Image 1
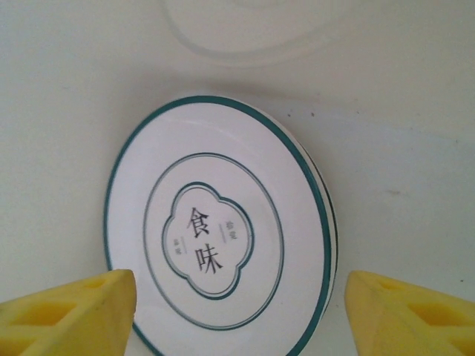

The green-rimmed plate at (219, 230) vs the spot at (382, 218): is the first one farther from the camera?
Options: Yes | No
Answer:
Yes
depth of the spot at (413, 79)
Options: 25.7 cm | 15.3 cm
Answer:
15.3 cm
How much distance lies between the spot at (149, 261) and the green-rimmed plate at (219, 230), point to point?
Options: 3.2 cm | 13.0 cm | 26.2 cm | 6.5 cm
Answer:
6.5 cm
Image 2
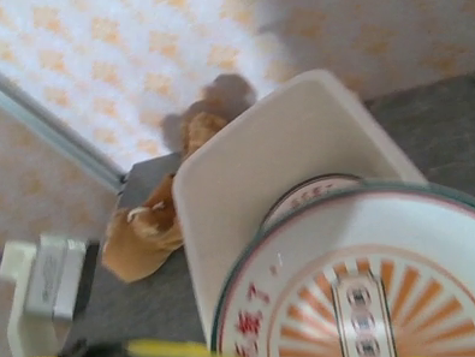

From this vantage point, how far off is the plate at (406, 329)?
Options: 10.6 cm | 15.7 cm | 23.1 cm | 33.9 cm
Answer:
23.1 cm
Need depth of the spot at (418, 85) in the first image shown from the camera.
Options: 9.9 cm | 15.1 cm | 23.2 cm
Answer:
15.1 cm
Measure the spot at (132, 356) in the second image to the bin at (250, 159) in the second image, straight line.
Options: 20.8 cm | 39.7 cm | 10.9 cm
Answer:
39.7 cm
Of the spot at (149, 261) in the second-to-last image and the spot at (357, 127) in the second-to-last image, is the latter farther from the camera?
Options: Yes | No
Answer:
No
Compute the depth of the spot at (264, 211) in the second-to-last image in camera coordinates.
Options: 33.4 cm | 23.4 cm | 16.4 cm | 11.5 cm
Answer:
16.4 cm
